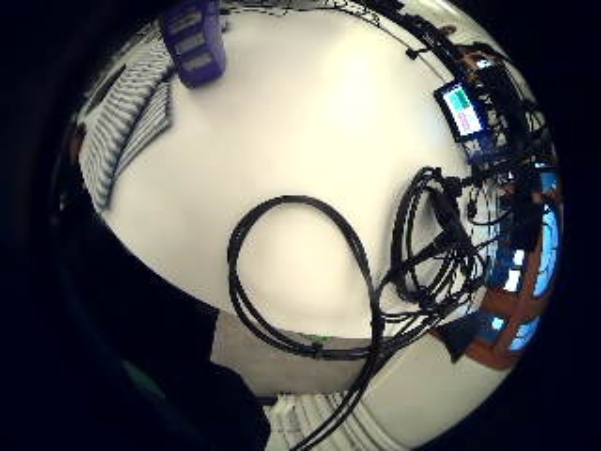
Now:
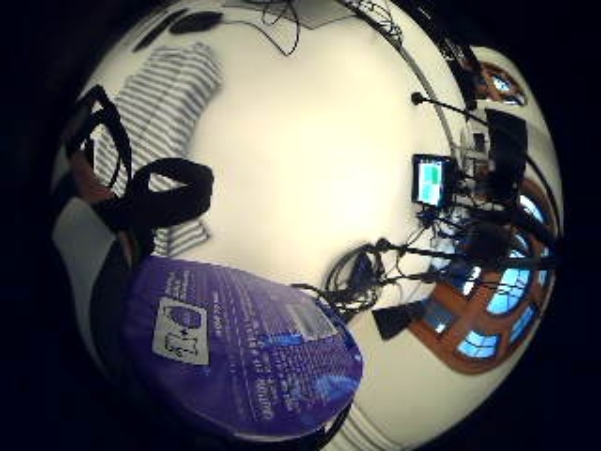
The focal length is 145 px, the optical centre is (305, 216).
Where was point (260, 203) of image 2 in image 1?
[252, 88]
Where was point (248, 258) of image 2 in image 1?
[223, 167]
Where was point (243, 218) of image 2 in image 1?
[226, 104]
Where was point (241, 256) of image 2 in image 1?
[210, 162]
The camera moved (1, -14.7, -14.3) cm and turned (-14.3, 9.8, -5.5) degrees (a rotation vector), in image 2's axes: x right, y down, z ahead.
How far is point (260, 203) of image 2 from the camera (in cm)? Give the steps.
In image 1: (252, 88)
Lens distortion: too large to triangulate
Depth by eye ≈ 21.1 cm
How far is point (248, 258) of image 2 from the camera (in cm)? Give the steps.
In image 1: (223, 167)
Lens distortion: too large to triangulate
Depth by eye ≈ 22.8 cm
